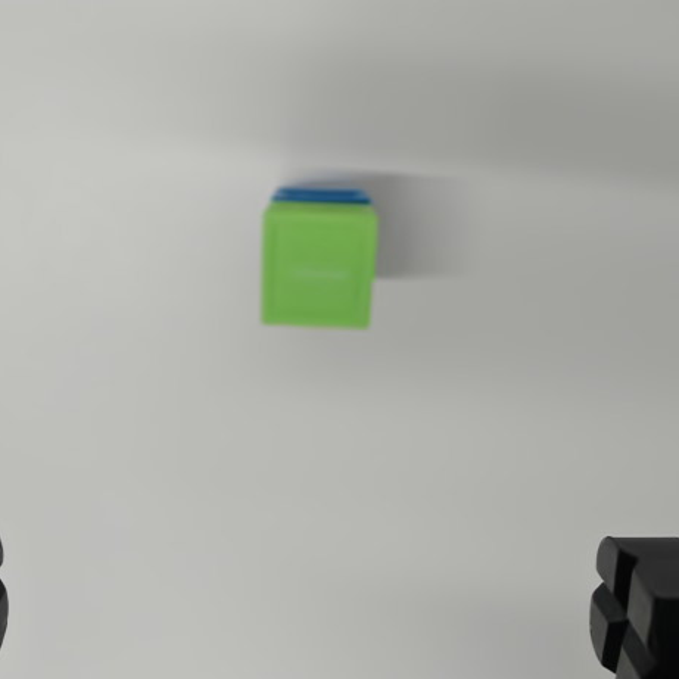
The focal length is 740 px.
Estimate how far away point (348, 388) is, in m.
0.484
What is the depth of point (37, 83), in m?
0.434
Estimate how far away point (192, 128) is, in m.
0.440
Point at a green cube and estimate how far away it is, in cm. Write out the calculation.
Pixel: (318, 243)
Endpoints: (264, 263), (375, 266)
Apparent size = √((375 - 264)² + (266 - 263)²) = 111 px
Actual size ≈ 5.3 cm
Depth = focal length · actual size / apparent size = 740 · 5.3 / 111 = 35.3 cm
